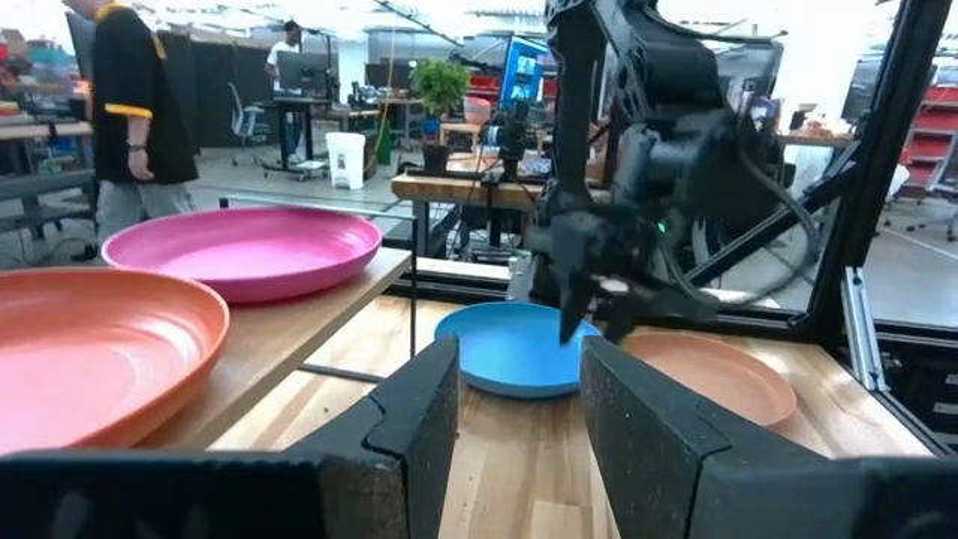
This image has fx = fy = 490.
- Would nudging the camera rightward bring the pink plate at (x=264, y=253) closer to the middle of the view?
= no
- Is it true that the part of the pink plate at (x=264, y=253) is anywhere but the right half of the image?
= yes
